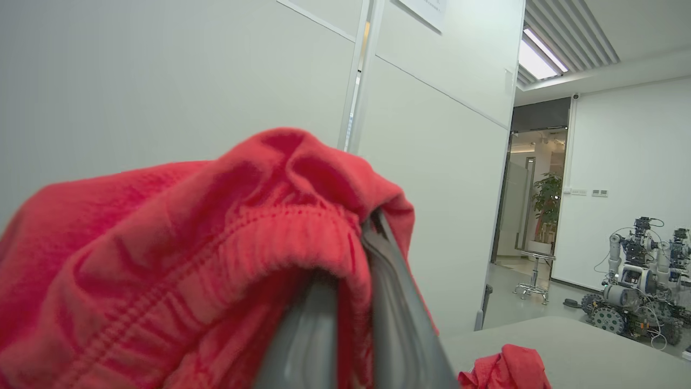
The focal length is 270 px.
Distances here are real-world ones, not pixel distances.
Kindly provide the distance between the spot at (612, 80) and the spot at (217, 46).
488 centimetres

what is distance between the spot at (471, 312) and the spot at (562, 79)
406 centimetres

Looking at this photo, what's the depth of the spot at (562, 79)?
371 centimetres

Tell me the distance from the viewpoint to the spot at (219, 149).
68 centimetres

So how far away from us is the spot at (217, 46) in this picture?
66 centimetres

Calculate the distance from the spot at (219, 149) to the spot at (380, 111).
59 centimetres

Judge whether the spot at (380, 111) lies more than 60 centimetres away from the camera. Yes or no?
yes

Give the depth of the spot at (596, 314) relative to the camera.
198 centimetres

